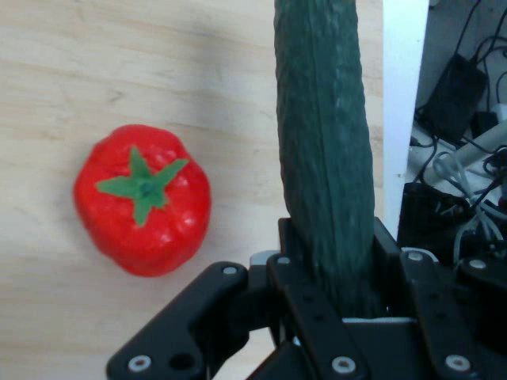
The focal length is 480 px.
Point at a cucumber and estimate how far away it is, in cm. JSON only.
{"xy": [325, 142], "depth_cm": 17.2}
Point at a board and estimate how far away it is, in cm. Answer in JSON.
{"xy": [64, 79], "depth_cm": 30.4}
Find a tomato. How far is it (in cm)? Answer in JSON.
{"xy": [143, 199], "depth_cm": 23.9}
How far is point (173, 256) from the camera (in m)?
0.247
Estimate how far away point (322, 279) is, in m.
0.163
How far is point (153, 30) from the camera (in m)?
0.330
